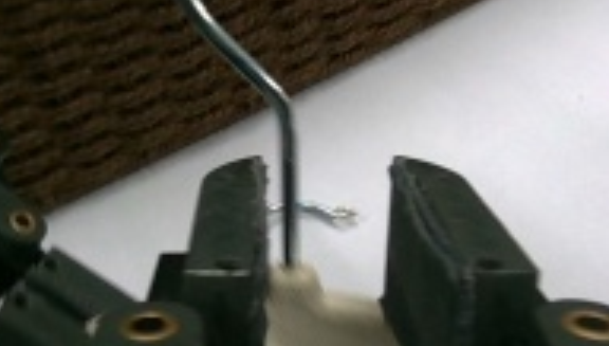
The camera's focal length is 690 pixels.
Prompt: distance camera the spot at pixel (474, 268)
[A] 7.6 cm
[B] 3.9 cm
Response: A

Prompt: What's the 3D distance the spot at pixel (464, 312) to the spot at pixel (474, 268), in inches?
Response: 0.2 in

